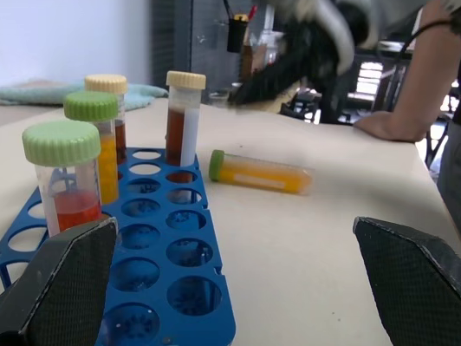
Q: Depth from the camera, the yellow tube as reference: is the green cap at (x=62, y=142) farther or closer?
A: Closer.
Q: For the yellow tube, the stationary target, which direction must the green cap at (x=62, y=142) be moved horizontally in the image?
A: Right.
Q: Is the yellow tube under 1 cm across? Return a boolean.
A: False
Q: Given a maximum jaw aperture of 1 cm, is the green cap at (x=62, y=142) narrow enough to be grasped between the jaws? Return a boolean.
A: False
